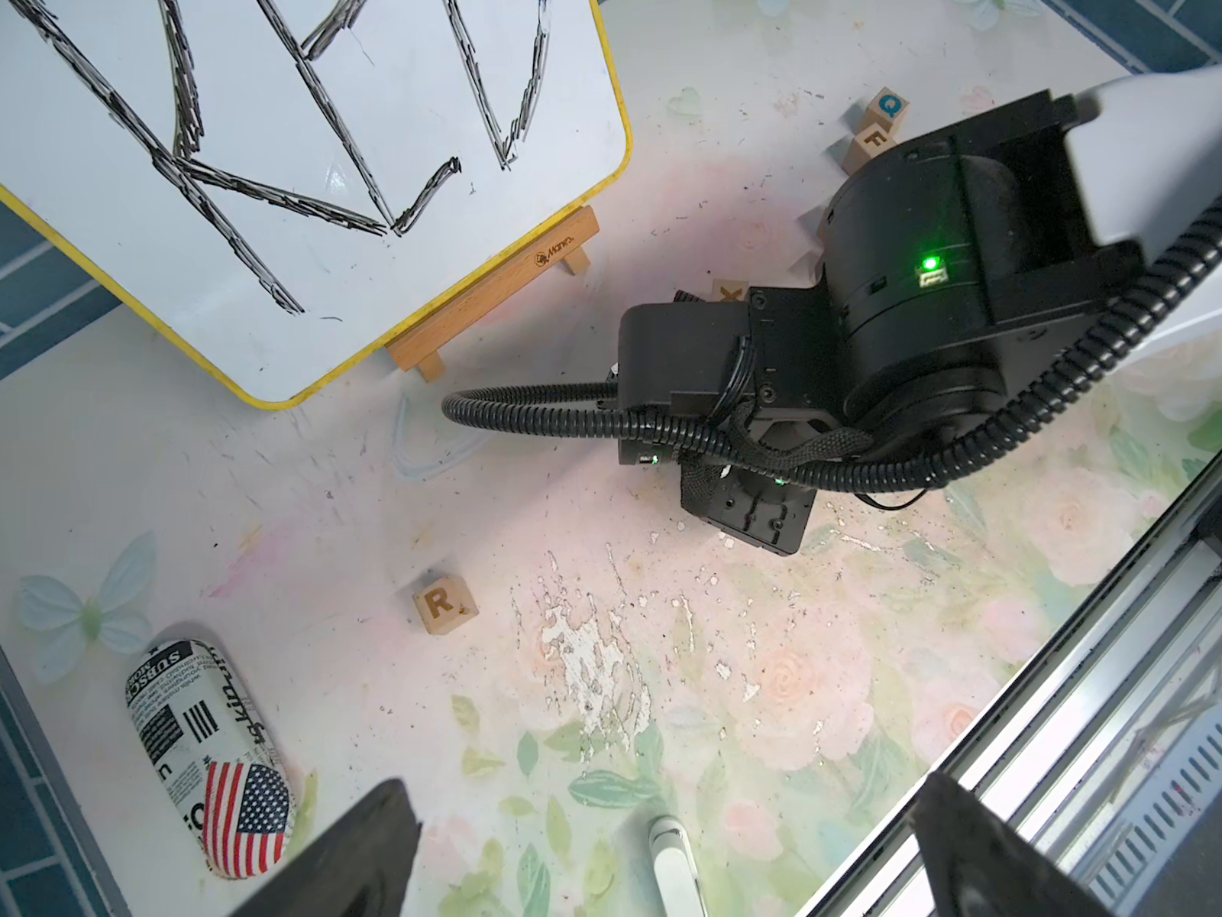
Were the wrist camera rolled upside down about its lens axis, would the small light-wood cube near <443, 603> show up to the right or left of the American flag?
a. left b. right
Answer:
a. left
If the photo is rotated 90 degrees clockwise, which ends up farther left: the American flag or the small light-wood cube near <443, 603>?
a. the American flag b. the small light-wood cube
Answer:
a. the American flag
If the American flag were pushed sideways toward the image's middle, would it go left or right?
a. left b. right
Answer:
b. right
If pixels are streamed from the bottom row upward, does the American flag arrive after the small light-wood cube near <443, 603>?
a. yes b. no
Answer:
b. no
